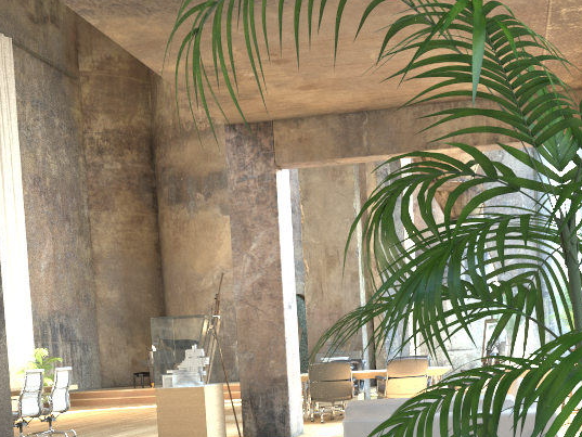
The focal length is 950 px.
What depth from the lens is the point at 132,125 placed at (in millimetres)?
28197

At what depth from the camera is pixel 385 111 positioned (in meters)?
11.7

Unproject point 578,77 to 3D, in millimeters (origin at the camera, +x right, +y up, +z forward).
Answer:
(3116, 1498, 10697)

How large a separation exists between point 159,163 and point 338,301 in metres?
10.7

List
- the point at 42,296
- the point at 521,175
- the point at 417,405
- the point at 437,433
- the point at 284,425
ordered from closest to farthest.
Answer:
the point at 417,405 → the point at 437,433 → the point at 284,425 → the point at 521,175 → the point at 42,296

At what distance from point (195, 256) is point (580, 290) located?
81.2ft

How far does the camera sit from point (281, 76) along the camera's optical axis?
33.3 feet

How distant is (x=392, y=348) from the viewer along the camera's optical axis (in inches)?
686

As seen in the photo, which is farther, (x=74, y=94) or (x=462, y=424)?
(x=74, y=94)

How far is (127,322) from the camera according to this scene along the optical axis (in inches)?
1066

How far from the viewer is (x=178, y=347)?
4270cm

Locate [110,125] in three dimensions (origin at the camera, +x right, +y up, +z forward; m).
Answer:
(-5.00, 2.48, 27.79)

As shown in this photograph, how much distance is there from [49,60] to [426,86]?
678 inches

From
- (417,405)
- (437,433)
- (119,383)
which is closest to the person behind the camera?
(417,405)

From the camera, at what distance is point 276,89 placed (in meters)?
10.6

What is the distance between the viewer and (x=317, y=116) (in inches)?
466

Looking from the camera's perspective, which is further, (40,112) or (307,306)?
(40,112)

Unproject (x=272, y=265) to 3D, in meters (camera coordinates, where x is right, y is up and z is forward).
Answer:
(-0.22, -0.57, 11.75)

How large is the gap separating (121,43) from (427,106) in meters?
4.03

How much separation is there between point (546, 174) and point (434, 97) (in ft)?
0.92

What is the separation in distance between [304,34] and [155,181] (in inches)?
790

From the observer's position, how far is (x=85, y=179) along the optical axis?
2720cm

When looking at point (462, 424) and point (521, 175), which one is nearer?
point (462, 424)
